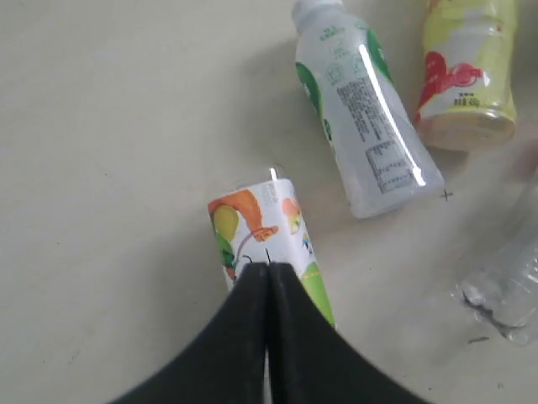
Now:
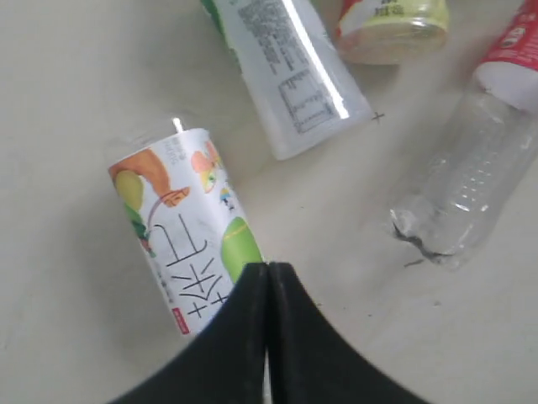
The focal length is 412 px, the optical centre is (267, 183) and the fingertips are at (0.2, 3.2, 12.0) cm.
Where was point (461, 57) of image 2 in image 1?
[524, 153]
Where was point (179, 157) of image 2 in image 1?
[272, 200]
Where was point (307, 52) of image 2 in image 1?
[392, 127]
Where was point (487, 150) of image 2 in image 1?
out of view
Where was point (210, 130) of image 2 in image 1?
[292, 188]
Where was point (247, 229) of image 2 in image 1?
[320, 277]
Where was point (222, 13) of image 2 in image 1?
[322, 90]
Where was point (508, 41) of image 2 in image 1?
out of view
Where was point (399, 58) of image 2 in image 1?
[469, 146]
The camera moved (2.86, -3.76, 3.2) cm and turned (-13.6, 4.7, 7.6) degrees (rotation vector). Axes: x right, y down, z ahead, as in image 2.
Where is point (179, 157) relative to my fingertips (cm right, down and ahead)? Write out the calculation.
Same point in image 1: (272, 200)
Lens distortion: small
Without the rotation = (272, 200) rotated by (13.6, -4.7, -7.6) degrees = (234, 103)
Parallax in x = 234 - 179 = 55 px
Pixels from centre = 234 - 267 = -33 px
Depth = (focal length * move right - pixels from centre * move ahead) / parallax = (412 * 2.86 - (-33) * 3.2) / 55 = (1178.32 - (-105.6)) / 55 = 1283.92 / 55 = 23.3 cm
Right of the camera = (x - centre x) * depth / focal length = (179 - 267) * 23.3 / 412 = -5.0 cm
Down from the camera = (y - centre y) * depth / focal length = (157 - 183) * 23.3 / 412 = -1.5 cm
From the fingertips = (right, down, depth) - fingertips = (-5.0, -1.5, 23.3) - (0.2, 3.2, 12.0) = (-5.2, -4.7, 11.3) cm
Between the fingers? no
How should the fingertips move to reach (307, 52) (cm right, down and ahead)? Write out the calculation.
Same point in image 1: (392, 127)
Lens distortion: small
Without the rotation = (392, 127) rotated by (13.6, -4.7, -7.6) degrees = (347, 10)
Parallax in y = 10 - 52 = -42 px
Pixels from centre = 10 - 183 = -173 px
Depth = (focal length * move down - pixels from centre * move ahead) / parallax = (412 * (-3.76) - (-173) * 3.2) / (-42) = (-1549.12 - (-553.6)) / (-42) = -995.52 / (-42) = 23.7 cm
Right of the camera = (x - centre x) * depth / focal length = (307 - 267) * 23.7 / 412 = 2.3 cm
Down from the camera = (y - centre y) * depth / focal length = (52 - 183) * 23.7 / 412 = -7.5 cm
From the fingertips = (right, down, depth) - fingertips = (2.3, -7.5, 23.7) - (0.2, 3.2, 12.0) = (2.1, -10.7, 11.7) cm
Between the fingers? no
